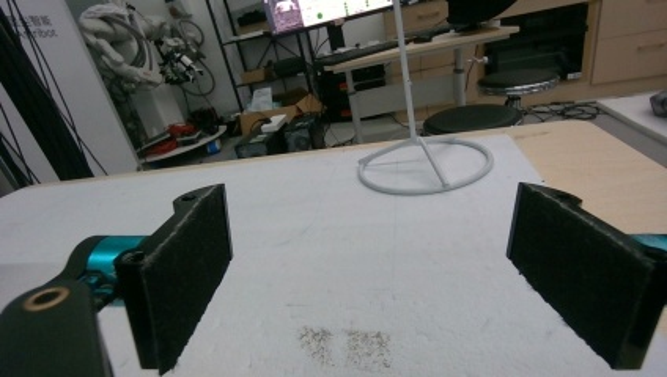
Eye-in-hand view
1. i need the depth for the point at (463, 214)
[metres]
Around 0.267 m
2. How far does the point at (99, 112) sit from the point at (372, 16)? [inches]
Around 84.5 in
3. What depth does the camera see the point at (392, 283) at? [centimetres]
Around 21.5 cm
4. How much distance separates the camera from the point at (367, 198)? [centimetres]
Around 32.0 cm
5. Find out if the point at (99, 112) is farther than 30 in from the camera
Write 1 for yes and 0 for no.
1
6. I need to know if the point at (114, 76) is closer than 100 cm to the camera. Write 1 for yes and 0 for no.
0
